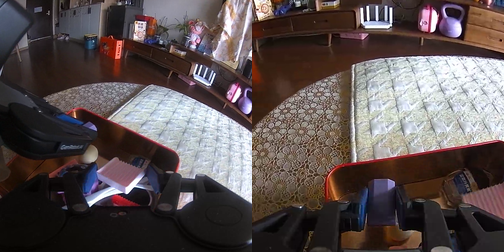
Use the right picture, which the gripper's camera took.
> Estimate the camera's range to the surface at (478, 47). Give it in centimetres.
Roughly 149.9 cm.
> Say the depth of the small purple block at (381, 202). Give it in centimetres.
The small purple block at (381, 202) sits about 13.5 cm away.
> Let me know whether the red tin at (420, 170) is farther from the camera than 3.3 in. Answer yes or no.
yes
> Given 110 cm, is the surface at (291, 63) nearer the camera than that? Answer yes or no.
no
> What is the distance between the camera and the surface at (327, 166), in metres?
It's 0.246 m away.
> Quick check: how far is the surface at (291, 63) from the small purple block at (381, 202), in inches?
I'd say 65.2 in.
